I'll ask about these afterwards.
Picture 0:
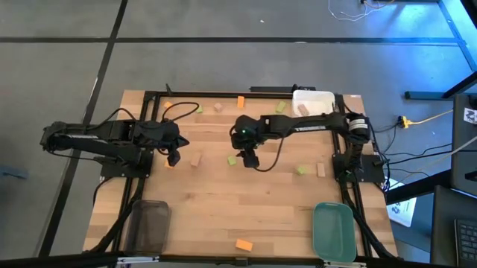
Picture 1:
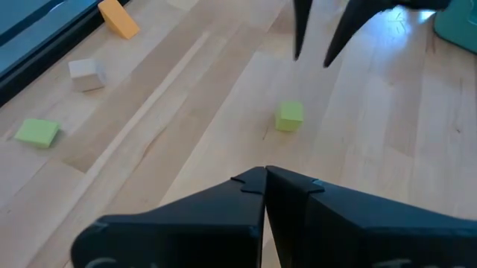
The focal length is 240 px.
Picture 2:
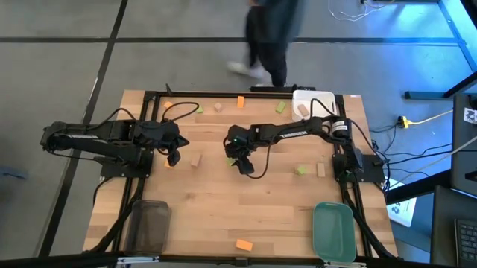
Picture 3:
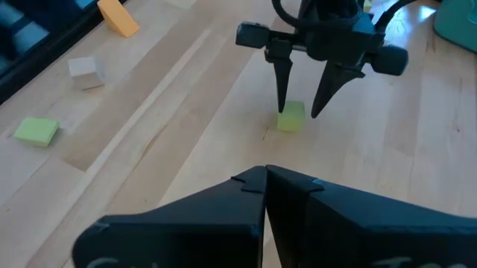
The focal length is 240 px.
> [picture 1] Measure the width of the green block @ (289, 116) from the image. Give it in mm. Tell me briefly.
My estimate is 38 millimetres.
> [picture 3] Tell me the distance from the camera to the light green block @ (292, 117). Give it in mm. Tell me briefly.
About 331 millimetres.
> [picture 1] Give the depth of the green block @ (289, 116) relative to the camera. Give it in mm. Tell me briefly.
It's about 332 millimetres away.
